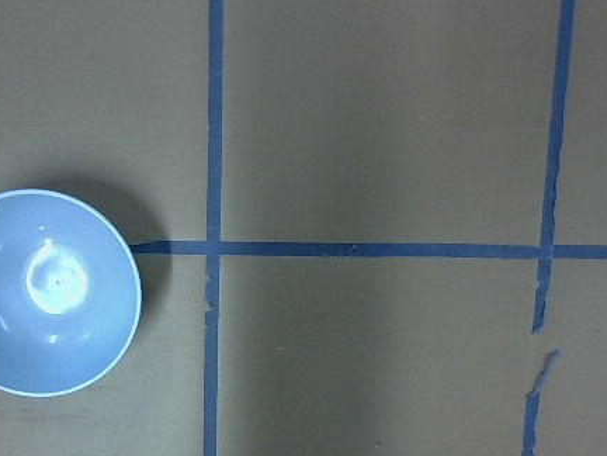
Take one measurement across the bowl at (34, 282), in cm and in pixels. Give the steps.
Actual size ≈ 13.5 cm
Edge pixels: (35, 190), (35, 396)
Apparent size = 396 − 190 = 206 px
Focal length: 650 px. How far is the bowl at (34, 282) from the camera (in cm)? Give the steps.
Distance from the camera = focal length × actual size ÷ apparent size = 650 × 13.5 ÷ 206 = 42.6 cm
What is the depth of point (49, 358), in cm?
45.9
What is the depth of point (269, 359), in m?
0.481
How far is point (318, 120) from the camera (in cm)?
45.5
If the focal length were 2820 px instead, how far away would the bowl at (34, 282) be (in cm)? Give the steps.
Distance from the camera = focal length × actual size ÷ apparent size = 2820 × 13.5 ÷ 206 = 184.8 cm
